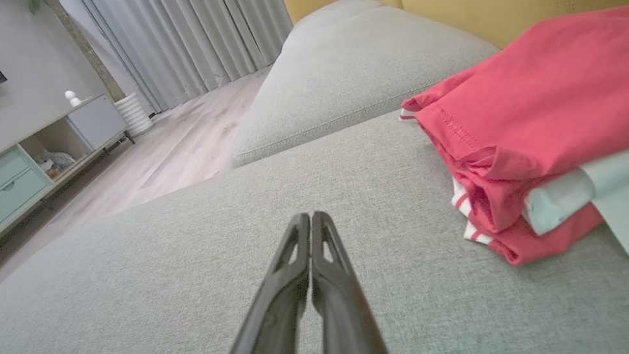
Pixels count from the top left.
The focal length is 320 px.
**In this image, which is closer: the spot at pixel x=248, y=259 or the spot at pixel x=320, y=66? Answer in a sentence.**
When the spot at pixel x=248, y=259 and the spot at pixel x=320, y=66 are compared by distance to the camera, the closer is the spot at pixel x=248, y=259.

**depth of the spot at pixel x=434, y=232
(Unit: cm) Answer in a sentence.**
The spot at pixel x=434, y=232 lies at roughly 19.8 centimeters from the camera.

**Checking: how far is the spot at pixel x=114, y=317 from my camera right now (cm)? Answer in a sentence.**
The camera sees the spot at pixel x=114, y=317 at a depth of 25.0 centimeters.

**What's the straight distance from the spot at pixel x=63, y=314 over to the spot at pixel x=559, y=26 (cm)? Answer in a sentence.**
Taking depth into account, the spot at pixel x=63, y=314 and the spot at pixel x=559, y=26 are 45.8 centimeters apart.

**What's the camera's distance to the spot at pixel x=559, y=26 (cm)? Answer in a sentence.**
The camera's distance to the spot at pixel x=559, y=26 comes out to 20.1 centimeters.

